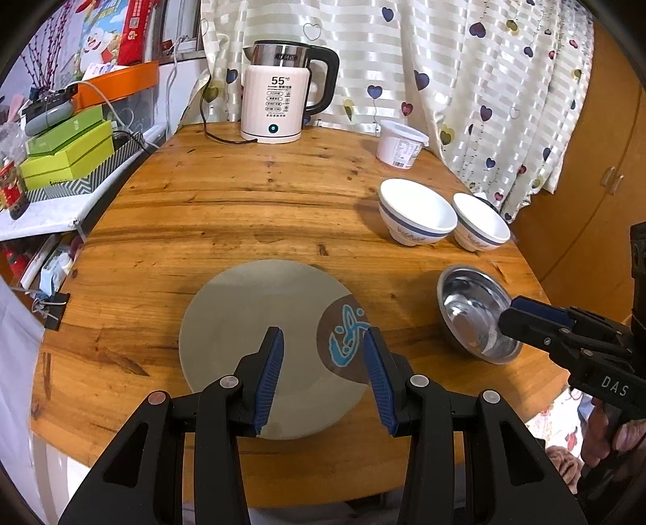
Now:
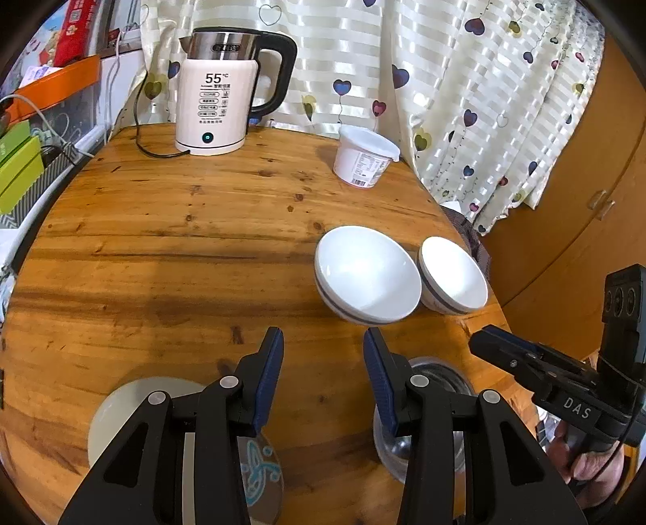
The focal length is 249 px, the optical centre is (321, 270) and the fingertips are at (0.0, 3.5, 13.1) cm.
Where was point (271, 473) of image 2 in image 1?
[363, 331]
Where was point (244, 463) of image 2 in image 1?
[340, 325]
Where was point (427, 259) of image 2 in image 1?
[459, 205]
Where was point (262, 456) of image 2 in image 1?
[355, 316]
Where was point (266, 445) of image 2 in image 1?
[359, 307]
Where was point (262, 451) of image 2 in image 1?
[356, 312]
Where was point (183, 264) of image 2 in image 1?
[272, 207]
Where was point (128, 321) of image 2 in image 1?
[227, 241]
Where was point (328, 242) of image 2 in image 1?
[387, 186]
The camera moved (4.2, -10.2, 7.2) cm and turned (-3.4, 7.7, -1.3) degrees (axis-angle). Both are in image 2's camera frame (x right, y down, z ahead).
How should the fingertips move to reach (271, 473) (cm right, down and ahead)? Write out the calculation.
Same point in image 1: (363, 331)
Lens distortion: too large to triangulate
Depth by eye ≈ 12.7 cm
Right of the camera ≈ -3.5 cm
Down from the camera ≈ 14.0 cm
From the fingertips = (right, down, depth) - fingertips = (-3.5, 14.0, 12.7) - (0.0, 3.5, 13.1) = (-3.5, 10.5, -0.4) cm
Between the fingers? no
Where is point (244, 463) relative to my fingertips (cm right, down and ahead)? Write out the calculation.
Same point in image 1: (340, 325)
Lens distortion: too large to triangulate
Depth by eye ≈ 12.9 cm
Right of the camera ≈ -5.3 cm
Down from the camera ≈ 13.5 cm
From the fingertips = (right, down, depth) - fingertips = (-5.3, 13.5, 12.9) - (0.0, 3.5, 13.1) = (-5.3, 10.0, -0.2) cm
Between the fingers? no
